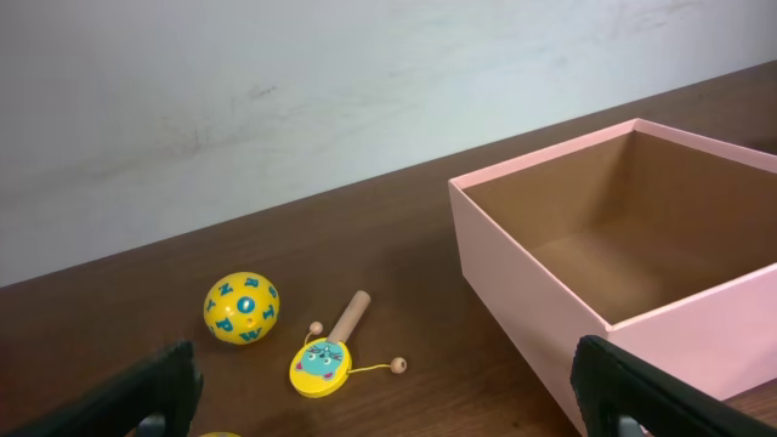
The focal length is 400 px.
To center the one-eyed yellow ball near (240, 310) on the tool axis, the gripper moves 12.3 cm left and 13.9 cm down.
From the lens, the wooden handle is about 34.3 cm away.
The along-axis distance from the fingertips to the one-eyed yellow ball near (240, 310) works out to 19.0 cm.
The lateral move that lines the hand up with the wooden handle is 3.5 cm left.
